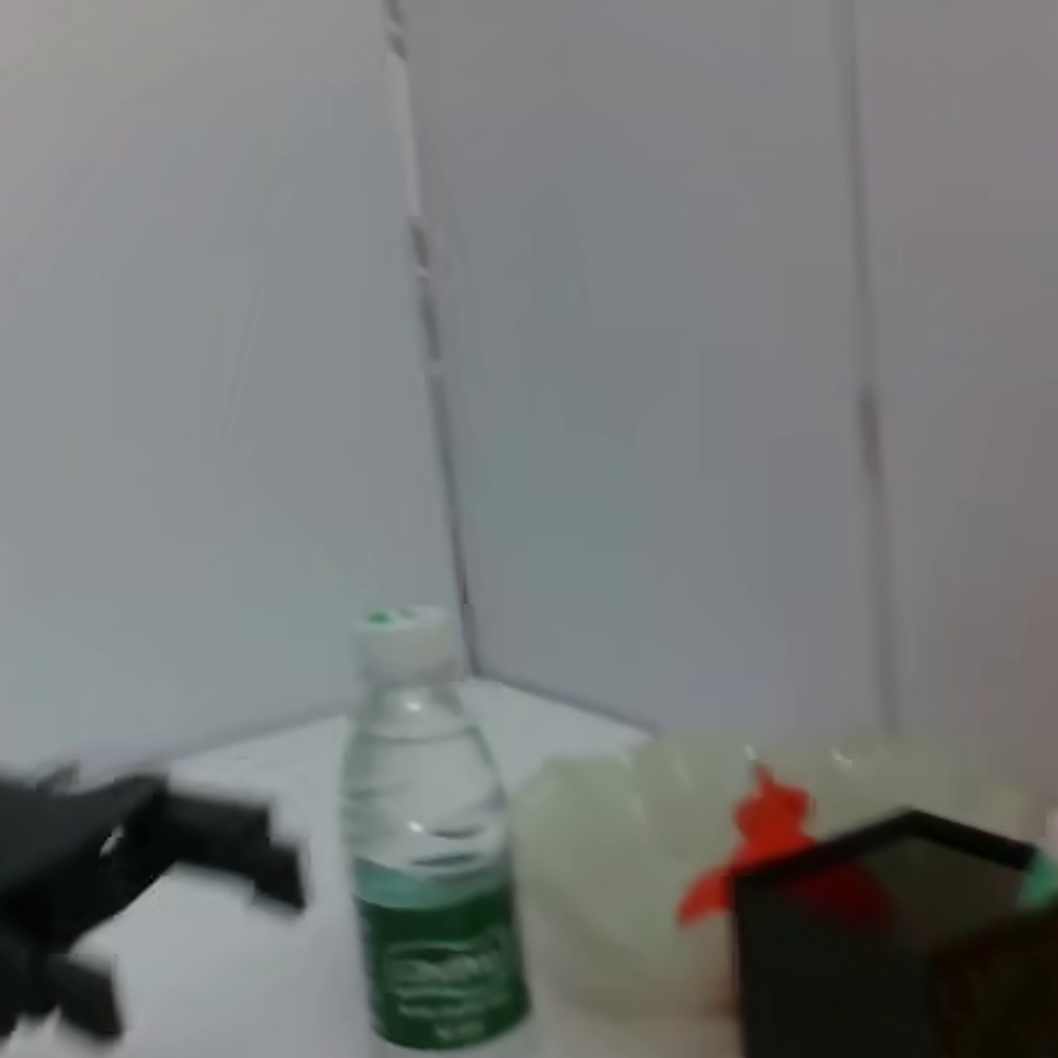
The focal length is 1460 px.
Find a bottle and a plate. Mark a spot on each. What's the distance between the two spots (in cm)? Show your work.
Bottle: pixel (435, 884), depth ~ 50.1 cm
Plate: pixel (624, 833), depth ~ 67.9 cm
Difference across the image ~ 10.2 cm
Depth difference = 67.9 - 50.1 = 17.8 cm
Straight-line distance = sqrt(difference across the image**2 + depth difference**2) = sqrt(10.2**2 + 17.8**2) = 20.5 cm
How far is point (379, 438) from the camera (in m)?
1.030
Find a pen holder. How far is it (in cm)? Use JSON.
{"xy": [903, 979], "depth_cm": 36.4}
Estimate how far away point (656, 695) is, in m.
0.896
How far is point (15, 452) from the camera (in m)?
0.923
